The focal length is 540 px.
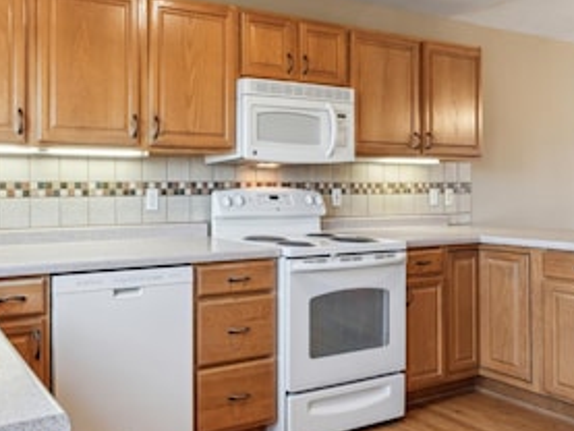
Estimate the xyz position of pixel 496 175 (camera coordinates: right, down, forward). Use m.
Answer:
(1.39, -0.30, 4.41)

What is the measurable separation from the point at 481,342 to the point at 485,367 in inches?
5.1

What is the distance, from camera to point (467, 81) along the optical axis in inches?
146

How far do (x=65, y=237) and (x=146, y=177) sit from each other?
21.0 inches

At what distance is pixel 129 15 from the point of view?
2258 millimetres

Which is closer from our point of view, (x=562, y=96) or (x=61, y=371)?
(x=61, y=371)

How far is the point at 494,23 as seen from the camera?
4.40 m

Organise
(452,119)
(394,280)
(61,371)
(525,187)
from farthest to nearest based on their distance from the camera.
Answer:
(525,187)
(452,119)
(394,280)
(61,371)

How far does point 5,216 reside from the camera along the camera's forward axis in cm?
221

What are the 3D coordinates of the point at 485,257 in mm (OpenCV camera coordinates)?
(1002, 226, 3340)

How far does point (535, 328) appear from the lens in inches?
124

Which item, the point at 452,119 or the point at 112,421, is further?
the point at 452,119

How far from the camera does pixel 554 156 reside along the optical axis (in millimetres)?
4865

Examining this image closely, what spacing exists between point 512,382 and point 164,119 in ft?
7.46

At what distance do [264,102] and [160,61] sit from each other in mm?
569

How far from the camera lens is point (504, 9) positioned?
4131 mm

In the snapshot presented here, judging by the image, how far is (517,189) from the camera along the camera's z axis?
4567mm

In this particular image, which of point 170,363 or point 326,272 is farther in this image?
point 326,272

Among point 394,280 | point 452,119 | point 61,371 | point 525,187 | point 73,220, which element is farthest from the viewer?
point 525,187

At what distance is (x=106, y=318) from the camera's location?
1.93 m

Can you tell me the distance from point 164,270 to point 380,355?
47.4 inches

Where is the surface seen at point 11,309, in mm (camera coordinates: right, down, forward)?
(-956, 332, 1704)

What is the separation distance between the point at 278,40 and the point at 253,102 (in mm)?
387
